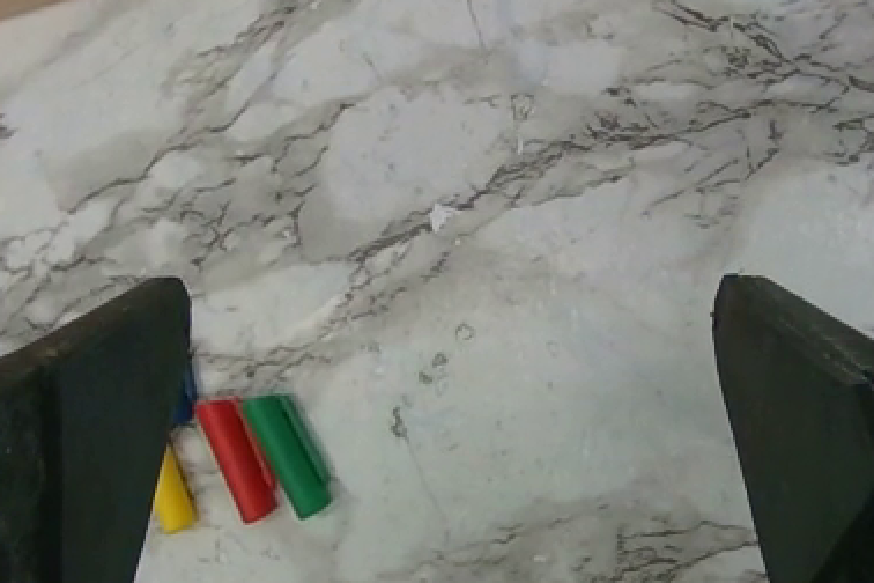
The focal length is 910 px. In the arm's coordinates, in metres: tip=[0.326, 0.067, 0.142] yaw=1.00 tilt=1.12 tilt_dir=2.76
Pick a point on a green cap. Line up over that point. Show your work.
Green cap: pixel (273, 419)
Where the gripper would land: (623, 325)
Gap right in the image ≈ -0.112 m
Gap up in the image ≈ -0.027 m
Image right, in the arm's axes = (cos(yaw), sin(yaw)) = (cos(1.00), sin(1.00)) = (0.540, 0.841)
Image up, in the arm's axes = (-sin(yaw), cos(yaw)) = (-0.841, 0.540)
Move = gap right × image right + gap up × image up = -0.112 × (0.540, 0.841) + (-0.027) × (-0.841, 0.540) = (-0.038, -0.109) m
New position = tip + move = (0.326, 0.067) + (-0.038, -0.109) = (0.288, -0.042) m
Length of the move = √((-0.038)² + (-0.109)²) = 0.115 m
Lined up before moving (within 0.02 m)? 0.115 ≥ 0.02, so no
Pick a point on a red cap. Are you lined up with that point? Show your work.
Red cap: pixel (248, 477)
Where the gripper would land: (623, 325)
Gap right in the image ≈ -0.122 m
Gap up in the image ≈ -0.045 m
Image right, in the arm's axes = (cos(yaw), sin(yaw)) = (cos(1.00), sin(1.00)) = (0.540, 0.841)
Image up, in the arm's axes = (-sin(yaw), cos(yaw)) = (-0.841, 0.540)
Move = gap right × image right + gap up × image up = -0.122 × (0.540, 0.841) + (-0.045) × (-0.841, 0.540) = (-0.028, -0.127) m
New position = tip + move = (0.326, 0.067) + (-0.028, -0.127) = (0.298, -0.060) m
Length of the move = √((-0.028)² + (-0.127)²) = 0.130 m
Lined up (within 0.02 m)? 0.130 ≥ 0.02, so no
